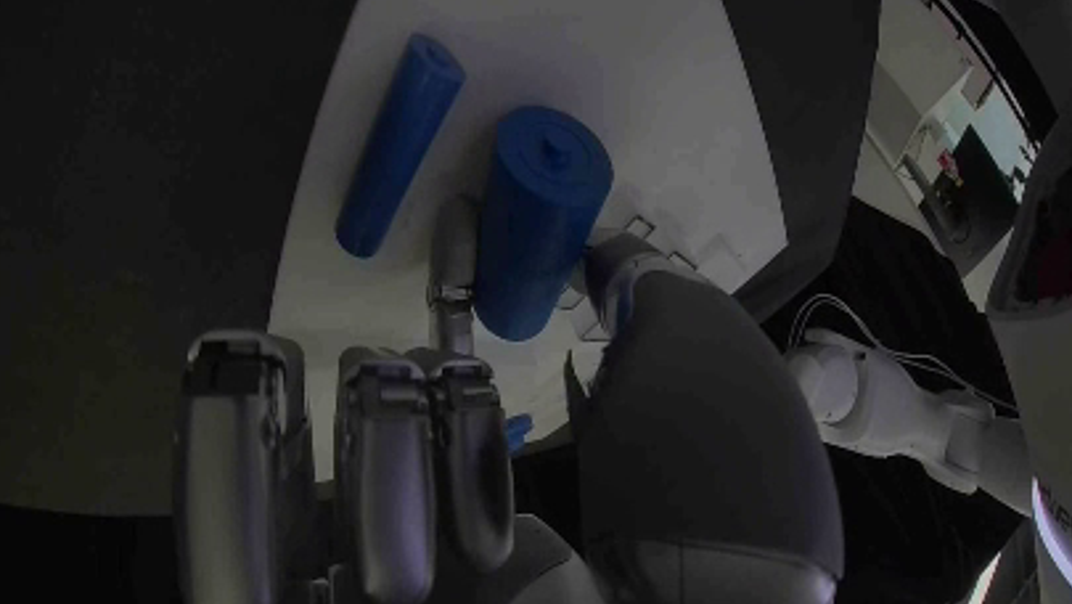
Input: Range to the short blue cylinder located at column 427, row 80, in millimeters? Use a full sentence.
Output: From the lens, the short blue cylinder located at column 427, row 80 is about 66 millimeters away.
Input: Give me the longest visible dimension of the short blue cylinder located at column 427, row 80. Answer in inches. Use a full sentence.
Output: The longest side of the short blue cylinder located at column 427, row 80 is approximately 1.9 inches.
